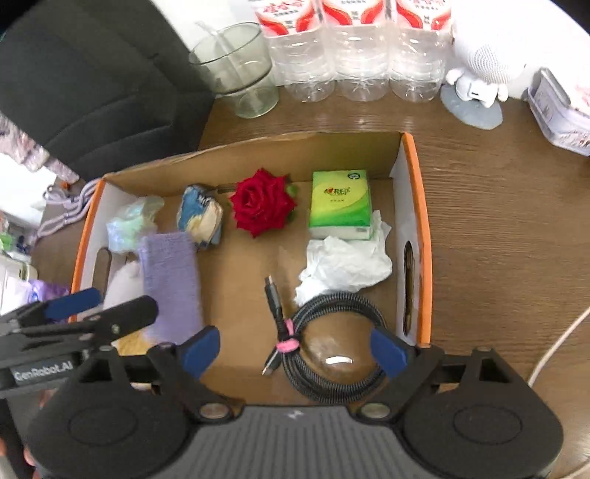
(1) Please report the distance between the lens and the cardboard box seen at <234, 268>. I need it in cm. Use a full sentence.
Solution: In this image, the depth of the cardboard box seen at <234, 268> is roughly 26.0 centimeters.
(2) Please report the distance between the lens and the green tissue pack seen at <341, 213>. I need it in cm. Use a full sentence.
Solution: In this image, the depth of the green tissue pack seen at <341, 213> is roughly 21.2 centimeters.
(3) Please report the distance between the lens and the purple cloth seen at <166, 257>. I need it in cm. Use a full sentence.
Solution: In this image, the depth of the purple cloth seen at <166, 257> is roughly 21.4 centimeters.
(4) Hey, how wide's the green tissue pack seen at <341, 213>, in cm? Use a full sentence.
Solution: A grasp on the green tissue pack seen at <341, 213> requires a jaw opening of about 4.9 centimeters.
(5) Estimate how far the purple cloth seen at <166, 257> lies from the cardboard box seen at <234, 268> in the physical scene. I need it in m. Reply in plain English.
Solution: Straight-line distance, the cardboard box seen at <234, 268> to the purple cloth seen at <166, 257>: 0.069 meters.
